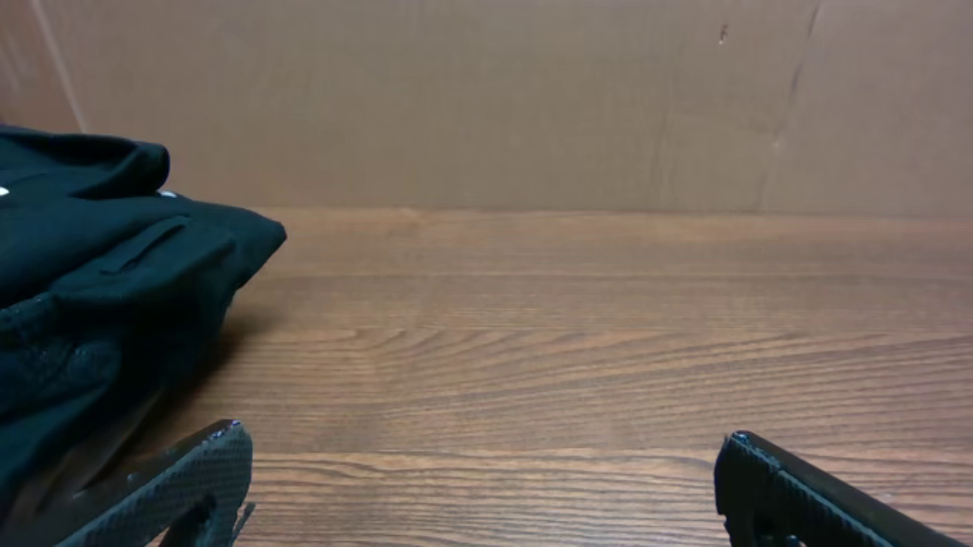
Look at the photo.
In the pointing direction, the distance still to close between the jaws and the fabric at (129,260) is 5.6in.
Measured sideways from the fingers, the position of the fabric is 6.8in left.
